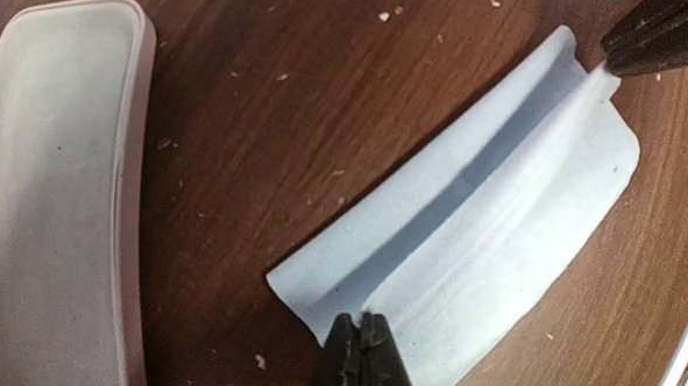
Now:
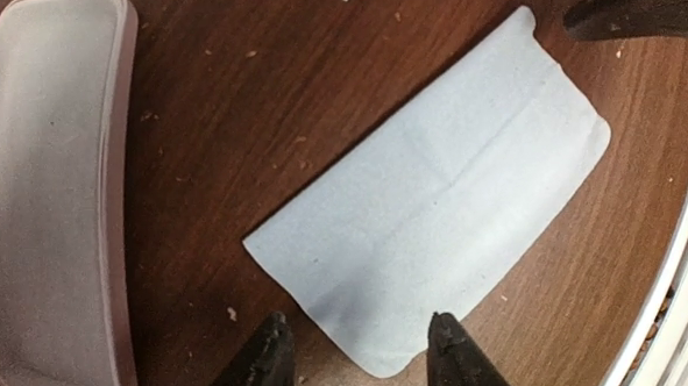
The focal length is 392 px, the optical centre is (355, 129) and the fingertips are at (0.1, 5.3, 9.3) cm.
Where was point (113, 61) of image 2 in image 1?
[129, 81]
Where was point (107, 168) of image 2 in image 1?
[121, 200]
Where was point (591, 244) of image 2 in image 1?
[636, 276]
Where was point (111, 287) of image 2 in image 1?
[124, 329]
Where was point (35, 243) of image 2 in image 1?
[40, 280]
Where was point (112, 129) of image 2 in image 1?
[126, 157]
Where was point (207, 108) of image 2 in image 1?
[233, 137]
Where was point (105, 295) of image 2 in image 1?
[118, 337]
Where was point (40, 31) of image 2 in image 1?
[48, 47]
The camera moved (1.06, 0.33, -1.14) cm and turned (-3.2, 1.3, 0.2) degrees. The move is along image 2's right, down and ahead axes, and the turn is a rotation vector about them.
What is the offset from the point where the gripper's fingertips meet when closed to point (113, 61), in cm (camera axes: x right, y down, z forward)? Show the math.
Match in image 1: (129, 81)
Lens distortion: too large to triangulate
Estimated depth ~ 11.6 cm
Right of the camera ~ -8.3 cm
Down from the camera ~ -2.3 cm
Offset = (right, down, depth) - fingertips = (-8.3, -2.3, 11.6) - (0.1, 5.3, 9.3) = (-8.4, -7.6, 2.3) cm
Between the fingers? no
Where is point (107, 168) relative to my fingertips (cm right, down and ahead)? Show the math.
Match in image 1: (121, 200)
Lens distortion: too large to triangulate
Estimated depth ~ 10.9 cm
Right of the camera ~ -8.0 cm
Down from the camera ~ 1.3 cm
Offset = (right, down, depth) - fingertips = (-8.0, 1.3, 10.9) - (0.1, 5.3, 9.3) = (-8.1, -4.0, 1.6) cm
Between the fingers? no
